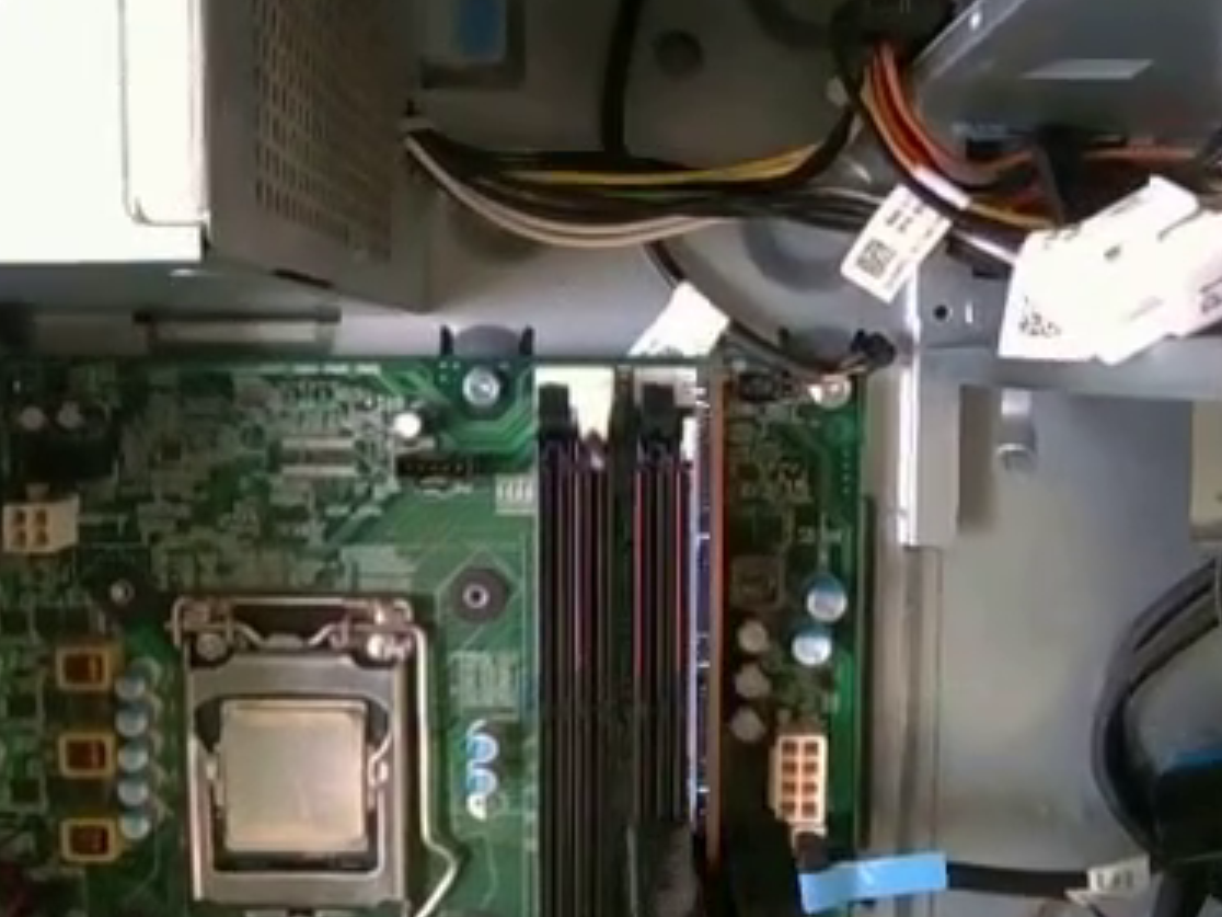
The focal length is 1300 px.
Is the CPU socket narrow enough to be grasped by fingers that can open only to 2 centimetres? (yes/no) no
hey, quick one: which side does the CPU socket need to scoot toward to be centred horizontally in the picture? right
